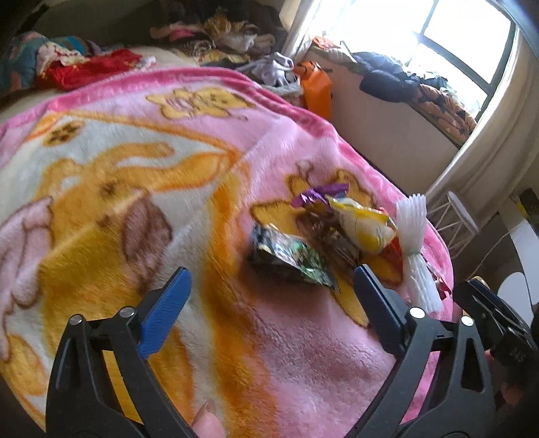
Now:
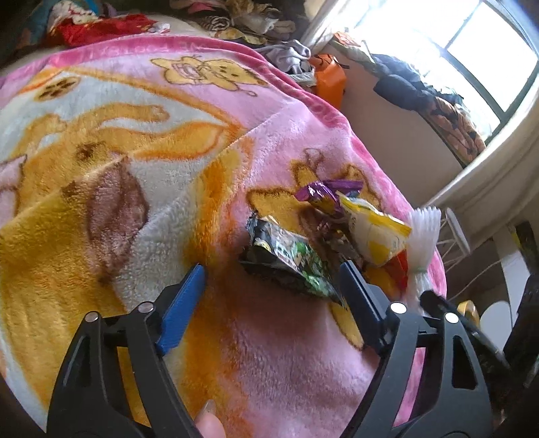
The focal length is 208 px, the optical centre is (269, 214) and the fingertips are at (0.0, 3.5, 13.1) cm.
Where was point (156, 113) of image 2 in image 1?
[162, 149]
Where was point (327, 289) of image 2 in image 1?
[322, 277]
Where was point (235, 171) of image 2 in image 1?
[238, 191]
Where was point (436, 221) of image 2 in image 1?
[422, 206]
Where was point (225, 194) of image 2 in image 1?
[232, 210]
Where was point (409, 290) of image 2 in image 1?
[405, 270]
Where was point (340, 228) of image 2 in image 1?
[332, 226]
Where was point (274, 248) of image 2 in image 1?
[274, 249]
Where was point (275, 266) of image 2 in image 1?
[275, 263]
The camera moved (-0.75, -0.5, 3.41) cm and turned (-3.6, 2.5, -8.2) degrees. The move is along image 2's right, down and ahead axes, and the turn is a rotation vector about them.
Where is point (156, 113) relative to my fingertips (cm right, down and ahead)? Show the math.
Match in image 1: (162, 149)
Lens distortion: too large to triangulate
Estimated depth: about 18.0 cm
Right of the camera: about -12.1 cm
Down from the camera: about -10.9 cm
From the fingertips = (right, down, depth) - fingertips = (-12.1, -10.9, 18.0) - (0.0, 3.5, 13.1) = (-12.1, -14.4, 4.9) cm
Between the fingers? no
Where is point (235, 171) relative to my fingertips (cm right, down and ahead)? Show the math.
Match in image 1: (238, 191)
Lens distortion: small
Without the rotation = (238, 191) rotated by (3.6, -2.5, 8.2) degrees = (233, 173)
Parallax in x = 233 - 235 = -2 px, too small to triangulate
Estimated depth: about 15.1 cm
Right of the camera = (x - centre x) * depth / focal length = (235 - 269) * 15.1 / 208 = -2.5 cm
Down from the camera = (y - centre y) * depth / focal length = (171 - 214) * 15.1 / 208 = -3.1 cm
From the fingertips = (right, down, depth) - fingertips = (-2.5, -3.1, 15.1) - (0.0, 3.5, 13.1) = (-2.5, -6.6, 2.0) cm
Between the fingers? no
